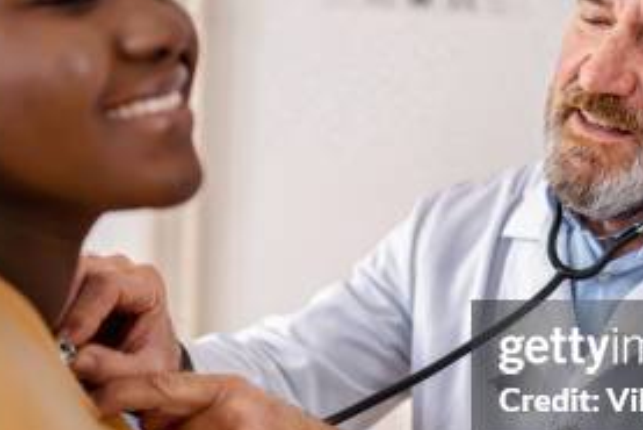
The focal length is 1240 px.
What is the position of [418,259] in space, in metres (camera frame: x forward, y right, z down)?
(1.49, 0.12, 0.05)

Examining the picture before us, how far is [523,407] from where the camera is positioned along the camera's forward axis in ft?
4.27

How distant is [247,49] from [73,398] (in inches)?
76.3

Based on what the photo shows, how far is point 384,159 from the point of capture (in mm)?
2582

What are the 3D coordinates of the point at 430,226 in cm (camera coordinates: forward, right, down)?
(151, 13, 1)

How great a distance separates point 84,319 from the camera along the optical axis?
0.92m

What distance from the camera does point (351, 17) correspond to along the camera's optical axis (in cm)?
255

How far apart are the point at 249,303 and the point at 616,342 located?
135 cm

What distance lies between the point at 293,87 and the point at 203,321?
512 millimetres

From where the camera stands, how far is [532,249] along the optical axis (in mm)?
1383

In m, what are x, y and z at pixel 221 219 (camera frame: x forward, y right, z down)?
(2.53, -0.20, 0.01)

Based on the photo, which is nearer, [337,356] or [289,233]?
[337,356]

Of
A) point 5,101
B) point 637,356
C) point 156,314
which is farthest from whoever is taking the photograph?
point 637,356

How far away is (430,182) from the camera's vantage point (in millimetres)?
2602

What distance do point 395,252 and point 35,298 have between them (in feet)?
2.90

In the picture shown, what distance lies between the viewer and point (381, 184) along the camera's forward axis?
8.49 feet

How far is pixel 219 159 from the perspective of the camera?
2.52m

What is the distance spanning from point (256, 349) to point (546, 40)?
1.43 m

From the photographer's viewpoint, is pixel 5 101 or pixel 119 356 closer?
pixel 5 101

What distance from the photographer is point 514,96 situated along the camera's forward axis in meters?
2.62

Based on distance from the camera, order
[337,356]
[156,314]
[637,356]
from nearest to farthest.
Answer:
[156,314], [637,356], [337,356]

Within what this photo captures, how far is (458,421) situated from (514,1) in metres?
1.44

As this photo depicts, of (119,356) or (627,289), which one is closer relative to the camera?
(119,356)
